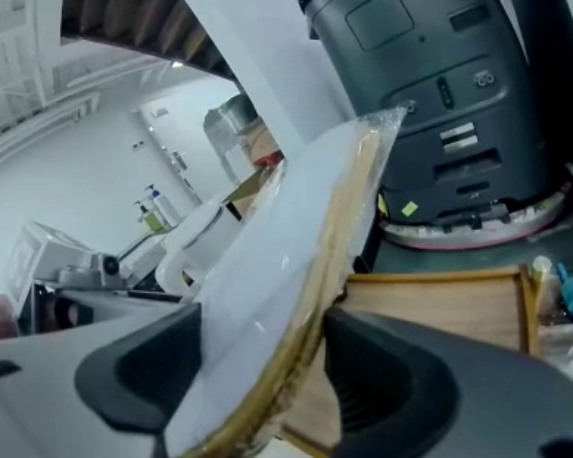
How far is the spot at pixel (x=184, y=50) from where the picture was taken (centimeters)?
approx. 174.3 cm
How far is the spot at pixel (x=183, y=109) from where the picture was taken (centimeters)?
approx. 308.6 cm
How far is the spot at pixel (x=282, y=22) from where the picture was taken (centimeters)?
approx. 65.5 cm
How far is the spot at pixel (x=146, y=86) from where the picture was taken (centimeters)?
approx. 265.4 cm
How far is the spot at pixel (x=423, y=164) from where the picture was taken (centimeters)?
approx. 62.4 cm
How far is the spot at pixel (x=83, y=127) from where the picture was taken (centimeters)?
approx. 206.7 cm
